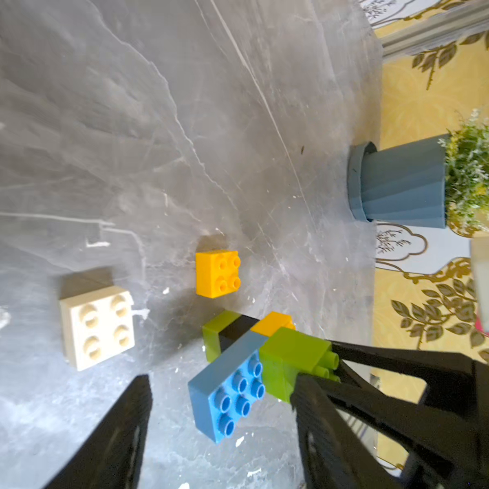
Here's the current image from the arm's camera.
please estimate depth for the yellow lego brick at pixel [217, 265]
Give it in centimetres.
20.5 centimetres
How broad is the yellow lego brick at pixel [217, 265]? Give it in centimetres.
3.4 centimetres
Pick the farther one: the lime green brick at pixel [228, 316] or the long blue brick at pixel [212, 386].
The lime green brick
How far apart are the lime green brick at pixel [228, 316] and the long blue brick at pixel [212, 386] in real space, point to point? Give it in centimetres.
8.0 centimetres
